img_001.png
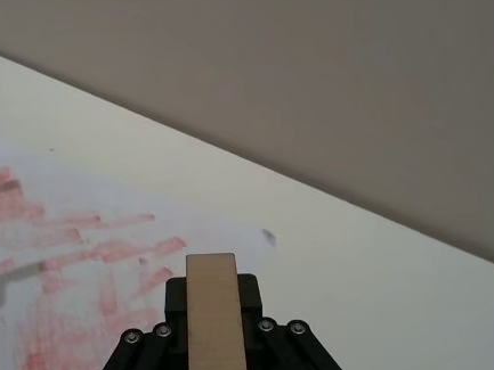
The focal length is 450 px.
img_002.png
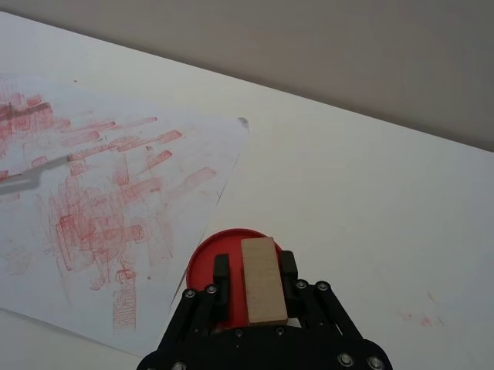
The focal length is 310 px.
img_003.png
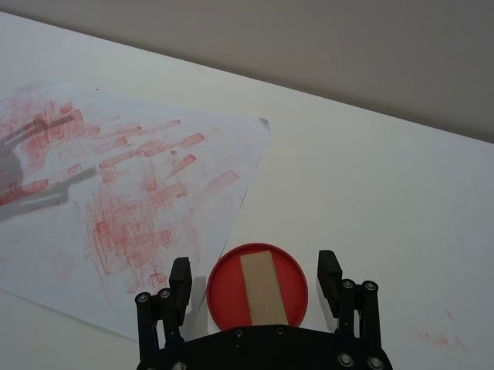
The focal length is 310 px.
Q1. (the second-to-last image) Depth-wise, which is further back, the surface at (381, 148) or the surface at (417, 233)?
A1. Farther: the surface at (381, 148)

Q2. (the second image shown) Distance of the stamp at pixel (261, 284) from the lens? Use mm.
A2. Estimated at 154 millimetres.

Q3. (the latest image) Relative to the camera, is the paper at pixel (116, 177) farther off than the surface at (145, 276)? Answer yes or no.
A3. Yes

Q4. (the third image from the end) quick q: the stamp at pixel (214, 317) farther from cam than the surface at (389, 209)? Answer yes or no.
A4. No

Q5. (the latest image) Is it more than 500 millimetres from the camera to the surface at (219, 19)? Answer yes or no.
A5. No

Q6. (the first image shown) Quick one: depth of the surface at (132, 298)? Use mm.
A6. The depth is 275 millimetres.

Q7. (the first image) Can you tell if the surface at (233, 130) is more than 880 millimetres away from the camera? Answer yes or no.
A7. No

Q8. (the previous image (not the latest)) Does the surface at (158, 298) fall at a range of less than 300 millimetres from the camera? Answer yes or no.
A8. Yes

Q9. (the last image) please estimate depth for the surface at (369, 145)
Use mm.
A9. 270 millimetres from the camera.

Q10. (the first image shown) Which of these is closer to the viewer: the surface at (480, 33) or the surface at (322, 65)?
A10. That's the surface at (480, 33).

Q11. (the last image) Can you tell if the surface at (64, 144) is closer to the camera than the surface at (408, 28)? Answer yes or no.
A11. No

